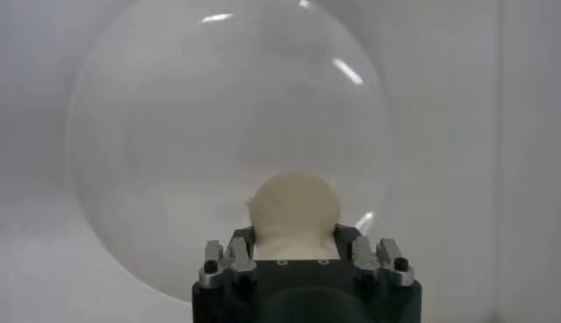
What depth does the camera see the spot at pixel column 191, row 33 at? Report lengths in millimetres. Answer in JSON.
Answer:
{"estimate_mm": 267}
Give me the range from the camera to the spot at pixel column 514, row 293. Report lengths in millimetres. Answer in JSON.
Answer:
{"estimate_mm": 417}
Quick check: how far is the spot at pixel column 312, row 218 from the spot at pixel column 514, row 293? Report lengths in millimetres. Answer in JSON.
Answer:
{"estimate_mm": 395}
Is it the case that the spot at pixel column 127, row 150 is closer to the camera than the spot at pixel column 450, row 43? Answer in JSON.
Answer:
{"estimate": true}
